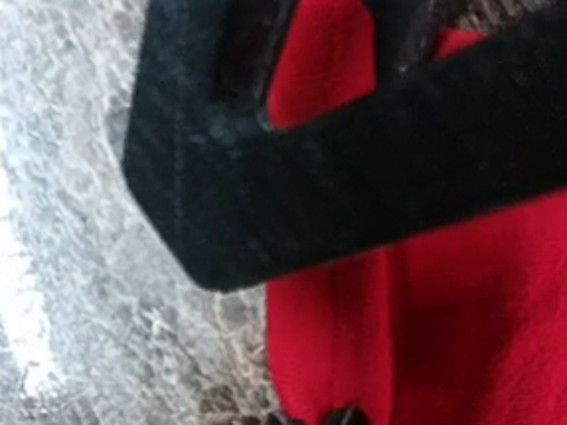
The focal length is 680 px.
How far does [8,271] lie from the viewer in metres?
0.089

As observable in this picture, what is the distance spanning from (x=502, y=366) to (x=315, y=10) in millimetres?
56

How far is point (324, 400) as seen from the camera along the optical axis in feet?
0.281

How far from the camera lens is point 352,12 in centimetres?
8.2

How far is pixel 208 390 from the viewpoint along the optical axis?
93 millimetres

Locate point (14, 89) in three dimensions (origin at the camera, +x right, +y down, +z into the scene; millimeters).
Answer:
(-37, -17, 88)

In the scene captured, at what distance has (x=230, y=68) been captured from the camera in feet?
0.167

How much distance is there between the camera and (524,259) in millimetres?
92

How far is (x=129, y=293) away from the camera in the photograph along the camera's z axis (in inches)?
3.59

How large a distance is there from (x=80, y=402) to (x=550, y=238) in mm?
71

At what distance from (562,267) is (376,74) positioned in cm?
4.0

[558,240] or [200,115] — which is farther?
[558,240]

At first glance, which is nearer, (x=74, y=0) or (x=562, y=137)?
(x=562, y=137)

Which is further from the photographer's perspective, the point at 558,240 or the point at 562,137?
the point at 558,240

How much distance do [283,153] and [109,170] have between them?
47 mm

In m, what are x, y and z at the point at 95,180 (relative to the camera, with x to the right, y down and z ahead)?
(-0.026, -0.004, 0.090)

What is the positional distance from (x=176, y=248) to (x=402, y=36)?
0.129 feet

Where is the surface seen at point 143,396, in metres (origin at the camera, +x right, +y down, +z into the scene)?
(-0.020, 0.026, 0.092)

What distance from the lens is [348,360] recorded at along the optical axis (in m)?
0.087

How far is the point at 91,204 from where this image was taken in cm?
9.0
